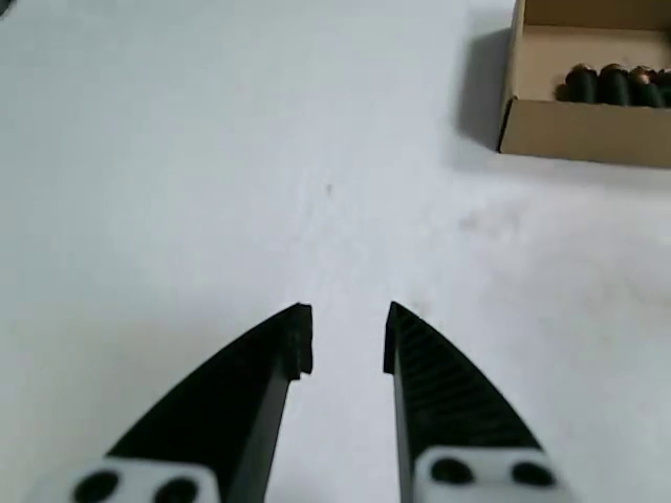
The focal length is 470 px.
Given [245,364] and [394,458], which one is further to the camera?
[394,458]

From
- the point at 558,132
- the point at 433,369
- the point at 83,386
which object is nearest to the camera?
the point at 433,369

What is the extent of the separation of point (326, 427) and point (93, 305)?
168mm

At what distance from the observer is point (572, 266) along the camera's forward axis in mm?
276

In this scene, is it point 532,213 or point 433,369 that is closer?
point 433,369

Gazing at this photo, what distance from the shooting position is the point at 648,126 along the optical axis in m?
0.280

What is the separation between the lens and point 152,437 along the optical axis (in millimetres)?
83

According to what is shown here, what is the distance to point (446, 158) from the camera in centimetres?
33.0

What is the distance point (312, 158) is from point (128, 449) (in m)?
0.283

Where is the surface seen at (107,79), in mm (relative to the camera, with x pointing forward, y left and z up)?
(425, 204, 154)

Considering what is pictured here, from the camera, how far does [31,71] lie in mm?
448

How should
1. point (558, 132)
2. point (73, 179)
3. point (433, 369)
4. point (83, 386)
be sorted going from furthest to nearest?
point (73, 179)
point (558, 132)
point (83, 386)
point (433, 369)

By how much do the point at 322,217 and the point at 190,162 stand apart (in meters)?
0.117

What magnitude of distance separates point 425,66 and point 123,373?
31.4 centimetres

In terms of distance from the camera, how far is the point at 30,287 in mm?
313

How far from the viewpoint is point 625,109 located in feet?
0.901

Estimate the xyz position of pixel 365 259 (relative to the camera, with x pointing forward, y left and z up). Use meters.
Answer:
(0.295, -0.019, -0.005)

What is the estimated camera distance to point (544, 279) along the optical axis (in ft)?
0.899

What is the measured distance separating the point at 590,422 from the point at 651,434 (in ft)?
0.090

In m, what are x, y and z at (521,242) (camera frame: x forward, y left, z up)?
(0.288, -0.113, 0.005)

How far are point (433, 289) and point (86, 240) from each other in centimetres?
23.7

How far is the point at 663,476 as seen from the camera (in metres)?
0.216
